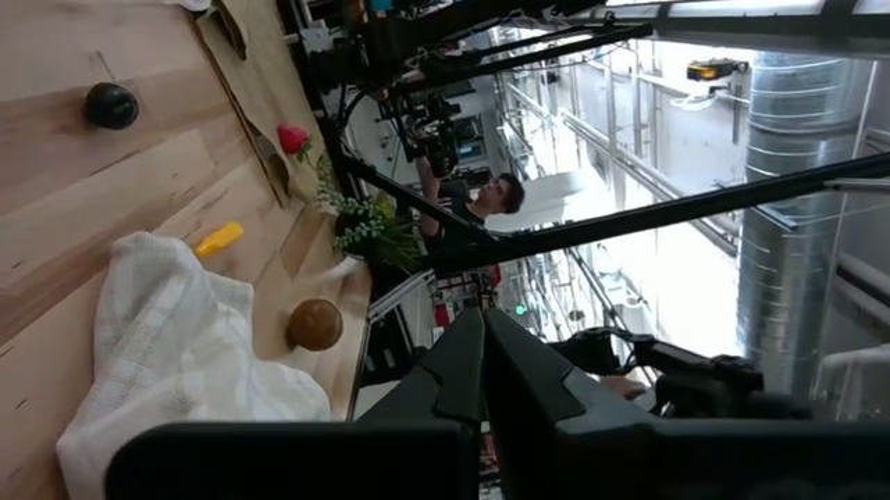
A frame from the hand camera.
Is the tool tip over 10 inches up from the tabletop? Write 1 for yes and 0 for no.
0.
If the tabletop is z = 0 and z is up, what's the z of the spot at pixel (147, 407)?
It's 1.9 inches up.
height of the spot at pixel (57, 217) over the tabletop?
It's 0.0 inches up.
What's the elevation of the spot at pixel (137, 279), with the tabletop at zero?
Its height is 0.9 inches.
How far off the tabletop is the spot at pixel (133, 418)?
Its height is 1.7 inches.
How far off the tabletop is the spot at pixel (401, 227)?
Its height is 3.8 inches.
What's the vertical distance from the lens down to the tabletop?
It's 7.9 inches up.
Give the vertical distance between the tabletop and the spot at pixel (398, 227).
Its height is 3.6 inches.
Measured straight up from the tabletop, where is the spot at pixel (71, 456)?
Its height is 0.6 inches.
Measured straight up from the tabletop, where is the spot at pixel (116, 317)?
It's 0.6 inches up.
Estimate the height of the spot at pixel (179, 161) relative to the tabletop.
It's 0.0 inches up.
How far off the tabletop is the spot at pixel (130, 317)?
It's 0.8 inches up.
